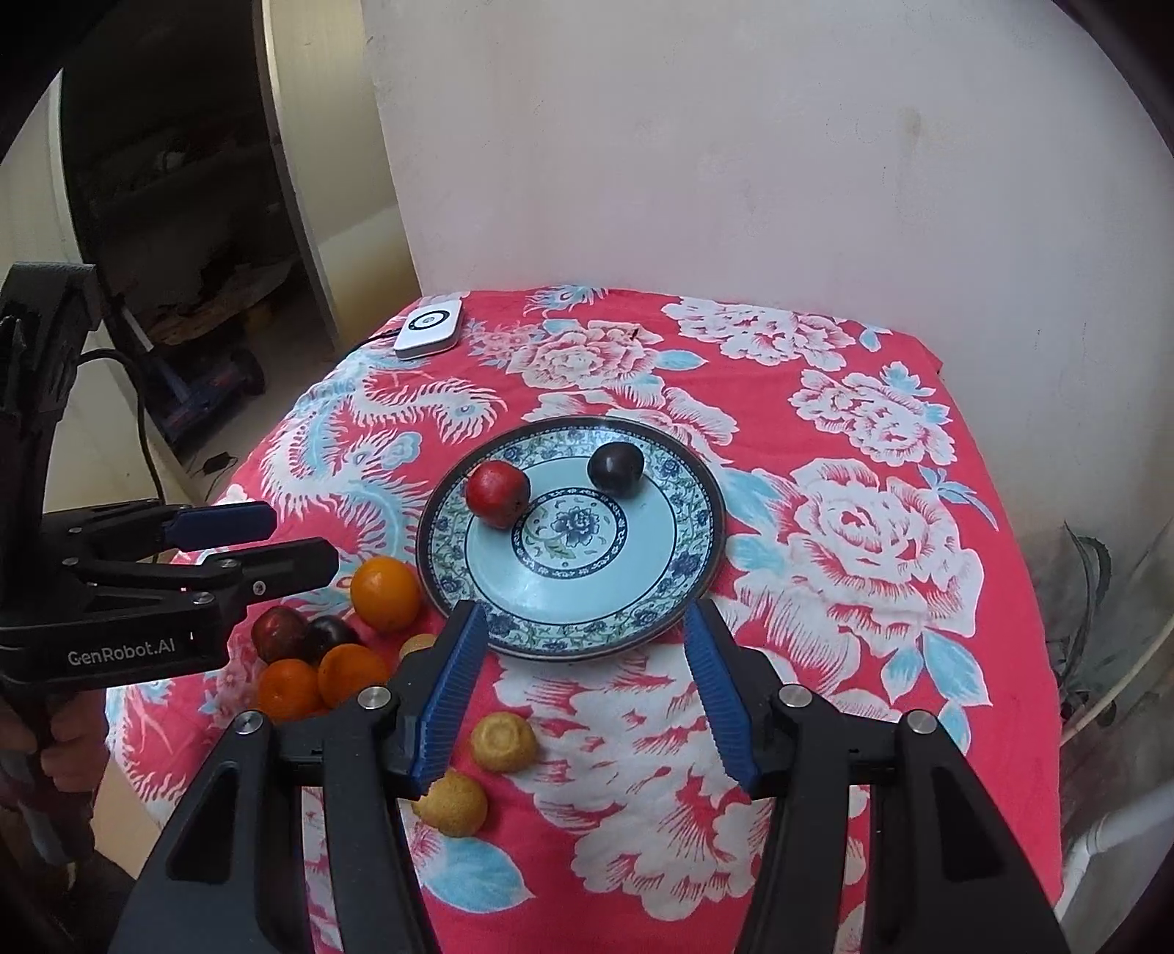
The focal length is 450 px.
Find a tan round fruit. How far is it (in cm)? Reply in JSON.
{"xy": [454, 806], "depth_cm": 11.7}
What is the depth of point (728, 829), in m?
0.121
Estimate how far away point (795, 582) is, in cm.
18.8
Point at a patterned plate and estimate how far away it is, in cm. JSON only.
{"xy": [588, 574], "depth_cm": 20.1}
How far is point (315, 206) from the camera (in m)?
1.033
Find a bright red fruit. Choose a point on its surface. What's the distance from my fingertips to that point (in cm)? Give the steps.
Where the fingertips would meet: at (592, 618), depth ≈ 12.9 cm
Bright red fruit: at (495, 492), depth ≈ 20.8 cm
Ahead = object depth − fingertip depth = 20.8 − 12.9 = 7.9 cm
Right of the fingertips ≈ -4.5 cm
Down from the fingertips ≈ -3.7 cm
Total distance = √(ahead² + right² + down²) = √(7.9² + (-4.5)² + (-3.7)²) = 9.8 cm
